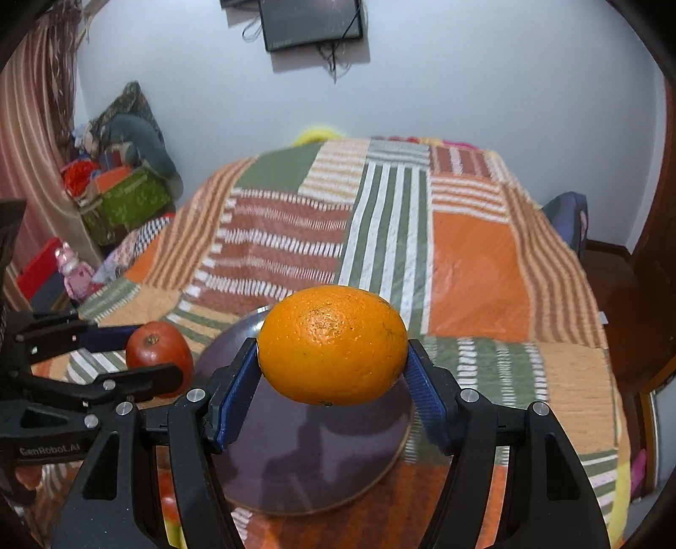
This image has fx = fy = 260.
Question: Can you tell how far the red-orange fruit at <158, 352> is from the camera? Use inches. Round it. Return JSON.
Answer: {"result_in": 5}

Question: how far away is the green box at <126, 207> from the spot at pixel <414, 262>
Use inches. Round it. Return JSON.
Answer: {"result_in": 56}

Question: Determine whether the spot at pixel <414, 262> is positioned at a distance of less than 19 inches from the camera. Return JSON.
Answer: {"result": true}

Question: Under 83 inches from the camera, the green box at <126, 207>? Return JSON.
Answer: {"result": true}

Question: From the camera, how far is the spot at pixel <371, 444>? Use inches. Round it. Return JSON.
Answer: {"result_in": 6}

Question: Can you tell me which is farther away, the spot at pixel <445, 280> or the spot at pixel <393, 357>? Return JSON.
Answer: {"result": "spot at pixel <445, 280>"}

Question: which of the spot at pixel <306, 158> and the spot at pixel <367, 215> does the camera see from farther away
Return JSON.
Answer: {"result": "spot at pixel <306, 158>"}

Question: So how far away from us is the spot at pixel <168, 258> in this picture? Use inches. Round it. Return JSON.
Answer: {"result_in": 14}

